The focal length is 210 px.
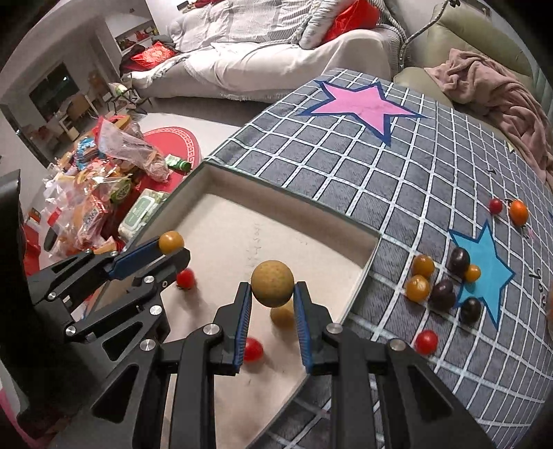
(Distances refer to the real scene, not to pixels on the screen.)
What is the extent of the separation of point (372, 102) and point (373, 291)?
33.9 centimetres

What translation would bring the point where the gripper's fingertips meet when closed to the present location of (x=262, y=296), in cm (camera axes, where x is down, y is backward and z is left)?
(-0.4, 1.7, 0.6)

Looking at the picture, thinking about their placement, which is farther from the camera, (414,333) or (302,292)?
(414,333)

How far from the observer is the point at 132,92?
1556 millimetres

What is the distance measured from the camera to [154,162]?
1.767ft

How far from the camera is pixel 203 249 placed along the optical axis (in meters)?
0.210

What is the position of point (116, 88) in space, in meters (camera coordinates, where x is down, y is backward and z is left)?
(-1.553, -1.364, 1.622)

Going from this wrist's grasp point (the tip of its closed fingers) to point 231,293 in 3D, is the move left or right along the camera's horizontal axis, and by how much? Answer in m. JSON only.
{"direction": "left", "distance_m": 0.037}

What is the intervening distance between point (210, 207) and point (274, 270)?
0.149 m

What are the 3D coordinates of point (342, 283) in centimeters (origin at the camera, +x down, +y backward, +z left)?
(4.1, -17.3, -6.1)

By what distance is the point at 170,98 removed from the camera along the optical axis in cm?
178.2

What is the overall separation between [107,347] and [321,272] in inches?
6.57

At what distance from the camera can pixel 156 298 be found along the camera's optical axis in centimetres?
10.7

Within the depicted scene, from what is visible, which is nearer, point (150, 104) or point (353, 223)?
point (353, 223)

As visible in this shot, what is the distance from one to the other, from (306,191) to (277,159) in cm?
6.4

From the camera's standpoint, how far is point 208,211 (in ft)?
0.763

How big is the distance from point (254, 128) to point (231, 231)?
178 millimetres

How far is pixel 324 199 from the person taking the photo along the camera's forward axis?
218 millimetres

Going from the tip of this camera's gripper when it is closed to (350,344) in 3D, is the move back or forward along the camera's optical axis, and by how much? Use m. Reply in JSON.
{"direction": "back", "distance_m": 0.064}

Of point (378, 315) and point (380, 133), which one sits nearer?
point (378, 315)

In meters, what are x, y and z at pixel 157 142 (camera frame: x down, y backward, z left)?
(-0.375, -0.702, 0.456)

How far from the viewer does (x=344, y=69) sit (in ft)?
1.234

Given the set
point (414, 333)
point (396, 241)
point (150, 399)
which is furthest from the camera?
point (396, 241)

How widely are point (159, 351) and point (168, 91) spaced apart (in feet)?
7.052

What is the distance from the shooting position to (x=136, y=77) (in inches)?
55.34

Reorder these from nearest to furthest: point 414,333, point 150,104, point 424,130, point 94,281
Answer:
point 94,281
point 414,333
point 424,130
point 150,104

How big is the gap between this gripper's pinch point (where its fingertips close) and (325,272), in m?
0.069
